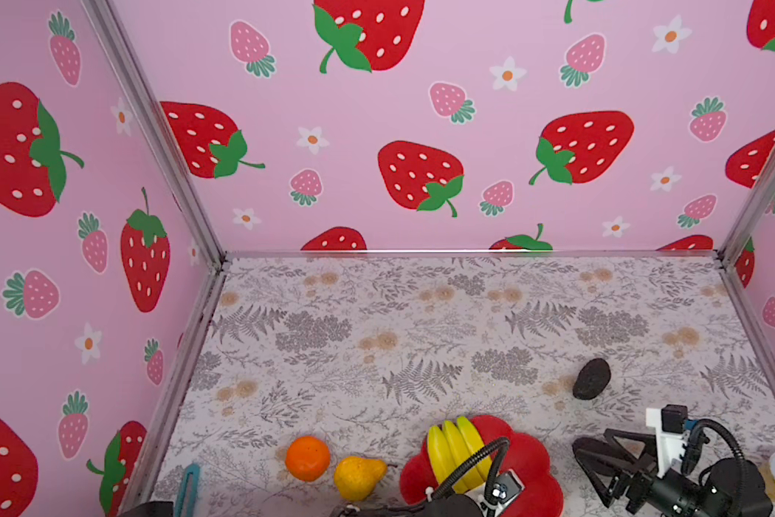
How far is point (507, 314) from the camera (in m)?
1.136
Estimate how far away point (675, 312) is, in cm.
114.3
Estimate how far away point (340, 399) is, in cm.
100.6
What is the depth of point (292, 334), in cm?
110.5
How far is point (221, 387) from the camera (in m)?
1.029
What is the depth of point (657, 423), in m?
0.704
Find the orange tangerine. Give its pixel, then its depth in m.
(308, 458), 0.871 m
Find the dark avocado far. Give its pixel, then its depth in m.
(593, 377), 0.995 m
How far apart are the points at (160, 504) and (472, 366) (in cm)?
66.2
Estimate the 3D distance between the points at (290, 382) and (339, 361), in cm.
10.0
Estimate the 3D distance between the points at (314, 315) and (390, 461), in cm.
37.3
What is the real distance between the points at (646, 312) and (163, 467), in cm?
97.3
